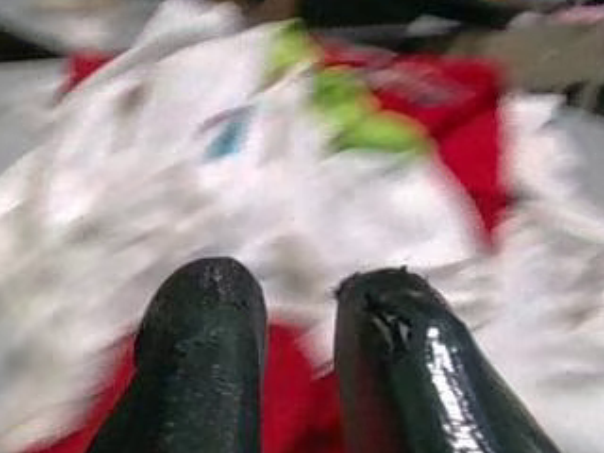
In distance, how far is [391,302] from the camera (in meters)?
0.081

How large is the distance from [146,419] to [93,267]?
0.288 metres

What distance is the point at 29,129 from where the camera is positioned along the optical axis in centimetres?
60.9

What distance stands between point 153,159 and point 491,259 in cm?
18.4

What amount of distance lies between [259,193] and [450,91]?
0.806 feet

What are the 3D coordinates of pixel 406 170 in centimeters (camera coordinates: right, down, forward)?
(5.4, -2.9, 40.9)

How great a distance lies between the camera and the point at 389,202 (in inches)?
15.29

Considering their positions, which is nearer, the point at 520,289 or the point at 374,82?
the point at 520,289

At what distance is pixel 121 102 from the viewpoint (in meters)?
0.486

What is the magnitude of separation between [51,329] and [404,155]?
20.4cm

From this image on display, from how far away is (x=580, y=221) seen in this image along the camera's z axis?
0.469 metres

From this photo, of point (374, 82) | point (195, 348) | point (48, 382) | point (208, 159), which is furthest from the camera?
point (374, 82)

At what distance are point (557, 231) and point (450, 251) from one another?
105 mm

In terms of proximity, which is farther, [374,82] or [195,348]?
[374,82]

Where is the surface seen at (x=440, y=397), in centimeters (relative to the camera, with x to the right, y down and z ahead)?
(1.2, 1.5, 6.9)

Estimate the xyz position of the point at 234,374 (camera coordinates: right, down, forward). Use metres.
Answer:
(-0.006, 0.014, 0.070)

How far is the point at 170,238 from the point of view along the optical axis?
0.342 meters

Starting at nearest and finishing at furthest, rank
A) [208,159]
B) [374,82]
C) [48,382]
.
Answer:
[48,382] → [208,159] → [374,82]

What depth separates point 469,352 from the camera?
0.246ft

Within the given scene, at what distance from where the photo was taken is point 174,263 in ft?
1.082

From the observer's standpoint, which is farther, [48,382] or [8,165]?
[8,165]

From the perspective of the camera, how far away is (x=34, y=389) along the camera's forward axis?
0.286 metres
